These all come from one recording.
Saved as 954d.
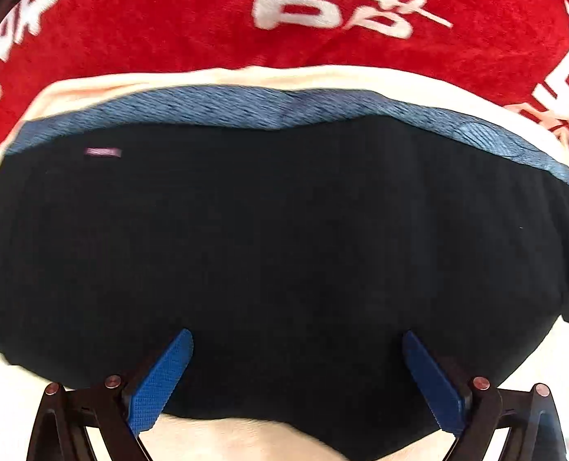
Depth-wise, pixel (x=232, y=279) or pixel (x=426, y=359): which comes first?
Pixel (x=426, y=359)
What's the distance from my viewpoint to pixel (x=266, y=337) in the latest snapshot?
0.12 m
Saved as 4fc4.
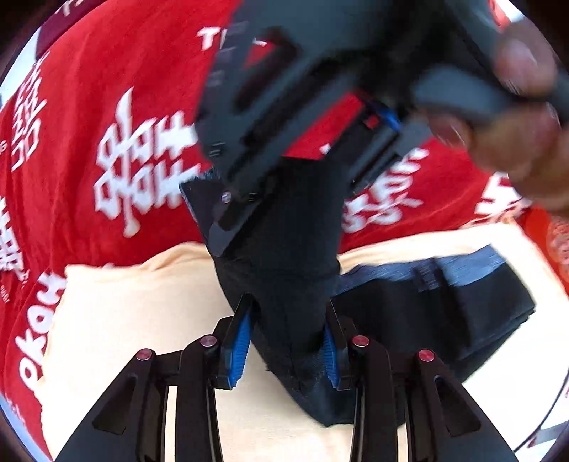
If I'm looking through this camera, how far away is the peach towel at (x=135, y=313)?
0.26 m
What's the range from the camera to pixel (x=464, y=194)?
0.31 m
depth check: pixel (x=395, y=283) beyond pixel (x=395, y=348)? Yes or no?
Yes
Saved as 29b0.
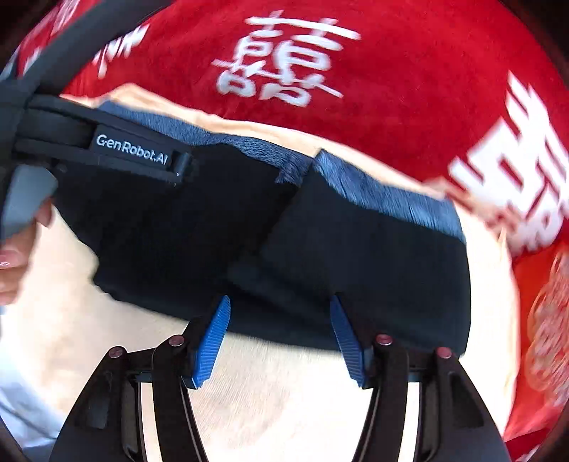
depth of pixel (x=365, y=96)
0.19 m
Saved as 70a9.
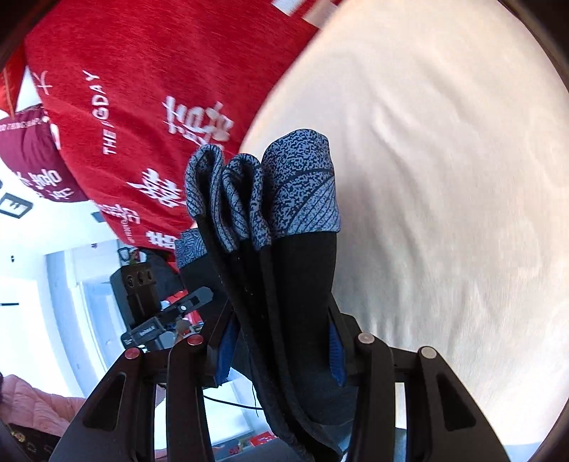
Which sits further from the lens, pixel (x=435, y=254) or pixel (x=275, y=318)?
Pixel (x=435, y=254)
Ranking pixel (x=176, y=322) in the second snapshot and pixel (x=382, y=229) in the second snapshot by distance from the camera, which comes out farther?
Pixel (x=382, y=229) in the second snapshot
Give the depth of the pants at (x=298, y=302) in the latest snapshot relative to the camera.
0.09 m
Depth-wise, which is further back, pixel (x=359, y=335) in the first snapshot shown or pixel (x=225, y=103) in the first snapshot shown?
Pixel (x=225, y=103) in the first snapshot shown
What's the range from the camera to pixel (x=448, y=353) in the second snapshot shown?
0.19 m
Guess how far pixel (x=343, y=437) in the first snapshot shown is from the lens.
0.10 m
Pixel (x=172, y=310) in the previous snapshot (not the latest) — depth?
0.15 m
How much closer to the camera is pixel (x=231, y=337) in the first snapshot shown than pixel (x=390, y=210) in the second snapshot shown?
0.19 m
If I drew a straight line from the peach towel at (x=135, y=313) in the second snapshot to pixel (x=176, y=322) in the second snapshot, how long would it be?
0.08 m
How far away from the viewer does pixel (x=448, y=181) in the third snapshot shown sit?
0.23 m
